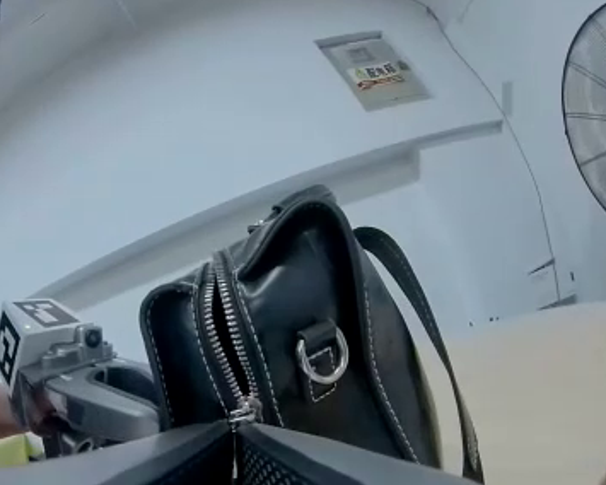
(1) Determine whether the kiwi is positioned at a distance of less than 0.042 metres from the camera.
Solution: I can't see the kiwi here.
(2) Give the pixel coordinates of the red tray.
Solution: I don't see a red tray.
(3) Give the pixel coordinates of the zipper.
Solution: x=221, y=323
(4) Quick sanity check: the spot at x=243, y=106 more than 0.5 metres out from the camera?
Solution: Yes
